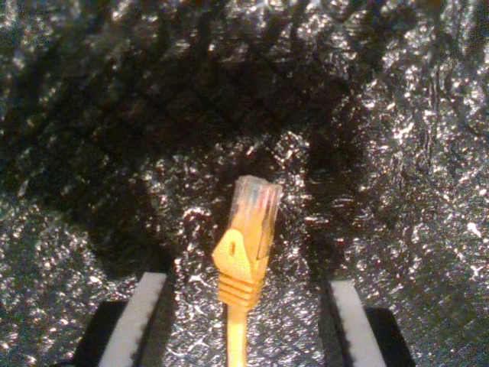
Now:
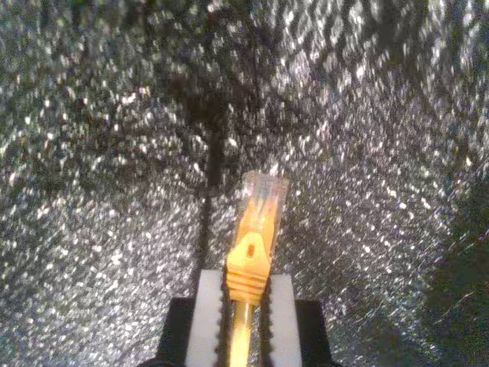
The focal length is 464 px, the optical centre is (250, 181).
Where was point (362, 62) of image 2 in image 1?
out of view
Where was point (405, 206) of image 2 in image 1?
out of view
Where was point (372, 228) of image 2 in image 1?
out of view
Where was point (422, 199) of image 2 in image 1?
out of view
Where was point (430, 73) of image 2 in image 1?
out of view
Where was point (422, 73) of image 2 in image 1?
out of view
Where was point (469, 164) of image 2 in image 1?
out of view
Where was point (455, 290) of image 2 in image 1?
out of view
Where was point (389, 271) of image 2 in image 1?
out of view
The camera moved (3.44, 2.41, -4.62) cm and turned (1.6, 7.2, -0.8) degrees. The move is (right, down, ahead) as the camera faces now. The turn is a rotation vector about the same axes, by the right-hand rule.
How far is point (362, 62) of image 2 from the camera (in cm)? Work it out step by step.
Same point in image 1: out of view, so can't triangulate
Depth ~ 19.4 cm
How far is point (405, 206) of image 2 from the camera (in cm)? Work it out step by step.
Same point in image 1: out of view, so can't triangulate
Depth ~ 23.5 cm
